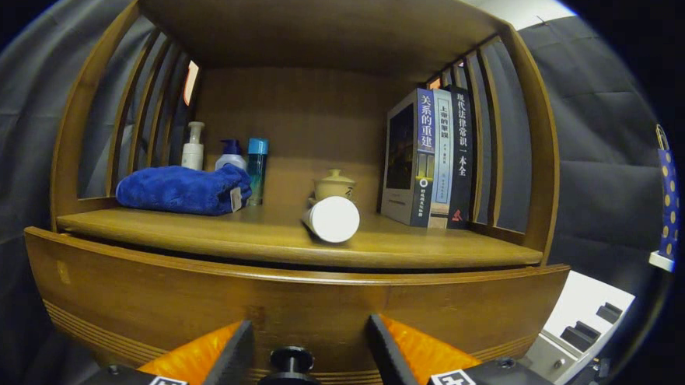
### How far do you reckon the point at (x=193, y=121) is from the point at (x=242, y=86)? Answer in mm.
About 163 mm, straight-line.

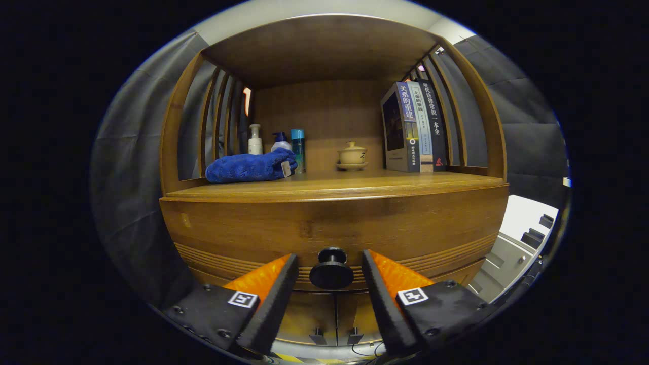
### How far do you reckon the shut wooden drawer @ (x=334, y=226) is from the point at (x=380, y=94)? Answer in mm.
About 682 mm, straight-line.

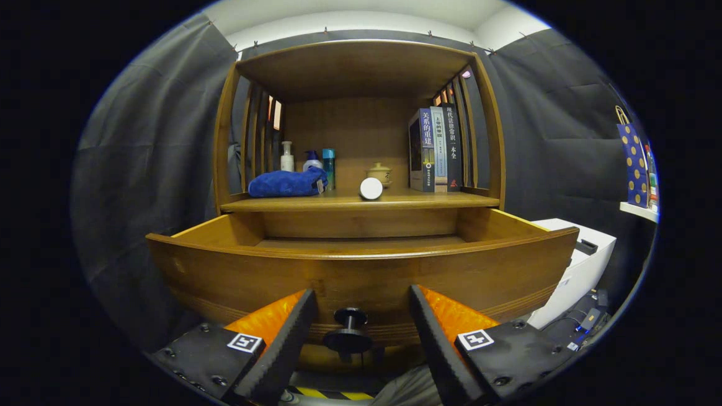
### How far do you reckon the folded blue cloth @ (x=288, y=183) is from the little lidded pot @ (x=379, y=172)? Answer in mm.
About 278 mm, straight-line.

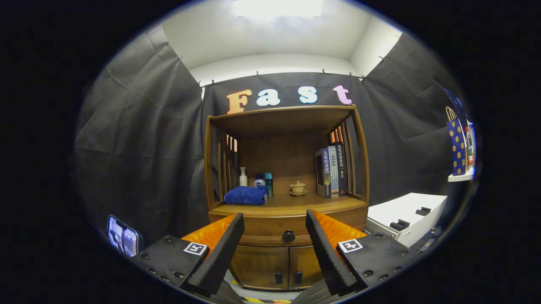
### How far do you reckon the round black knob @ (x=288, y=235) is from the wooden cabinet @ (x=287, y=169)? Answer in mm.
About 552 mm, straight-line.

